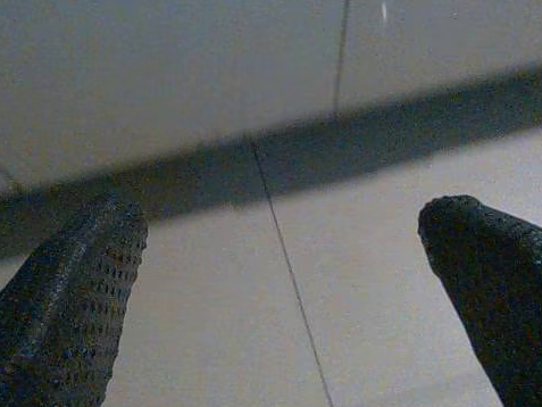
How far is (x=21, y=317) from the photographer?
61 mm

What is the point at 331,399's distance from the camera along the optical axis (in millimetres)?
687

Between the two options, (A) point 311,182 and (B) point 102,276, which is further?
(A) point 311,182

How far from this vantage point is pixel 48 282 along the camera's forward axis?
0.218 ft

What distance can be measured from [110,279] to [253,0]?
21.12 inches

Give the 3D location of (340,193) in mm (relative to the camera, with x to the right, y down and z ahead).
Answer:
(124, -18, 832)

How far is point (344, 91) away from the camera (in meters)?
0.762

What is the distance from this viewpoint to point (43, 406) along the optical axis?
0.061 m

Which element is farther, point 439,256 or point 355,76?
point 355,76

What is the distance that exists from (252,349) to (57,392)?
2.270ft

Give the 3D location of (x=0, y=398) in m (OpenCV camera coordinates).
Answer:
(-0.032, 0.023, 0.054)

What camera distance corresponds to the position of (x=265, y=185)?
84.6cm

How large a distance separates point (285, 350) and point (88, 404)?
0.680 m

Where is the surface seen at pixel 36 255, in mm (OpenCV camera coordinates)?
(-38, 8, 73)

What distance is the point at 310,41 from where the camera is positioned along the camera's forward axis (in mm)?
630

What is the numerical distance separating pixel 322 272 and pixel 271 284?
0.088 meters

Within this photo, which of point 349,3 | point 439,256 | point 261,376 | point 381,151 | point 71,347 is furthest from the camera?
point 381,151

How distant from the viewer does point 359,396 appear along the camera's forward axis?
686 mm

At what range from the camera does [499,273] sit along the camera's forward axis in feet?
0.255

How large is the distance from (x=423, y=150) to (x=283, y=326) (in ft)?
1.349

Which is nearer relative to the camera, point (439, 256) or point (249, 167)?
point (439, 256)

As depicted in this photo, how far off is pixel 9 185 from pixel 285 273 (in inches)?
20.01

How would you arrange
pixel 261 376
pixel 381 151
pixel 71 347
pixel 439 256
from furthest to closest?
pixel 381 151 → pixel 261 376 → pixel 439 256 → pixel 71 347
